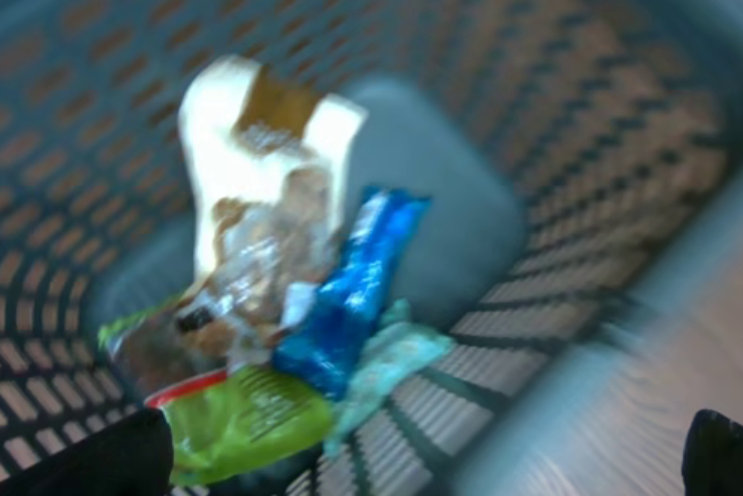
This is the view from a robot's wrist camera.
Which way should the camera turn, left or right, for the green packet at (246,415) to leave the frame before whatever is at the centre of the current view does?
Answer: right
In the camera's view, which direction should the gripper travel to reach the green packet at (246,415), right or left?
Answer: left
